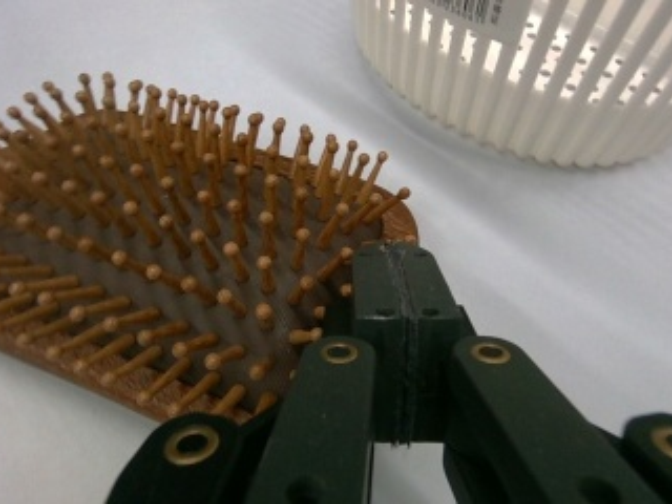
What's the extra depth of the surface at 670,143 beyond the basket wall located at 580,72, in millimetres?
34

Range to the surface at 89,397, in millimetres?
119

What is the depth value of the surface at 47,439, in millimetres?
114

What's the distance between the surface at 670,143 and the basket wall located at 580,72, in millimetres?
62

In this picture, how far from the camera is the surface at 250,108, in millimetres?
176

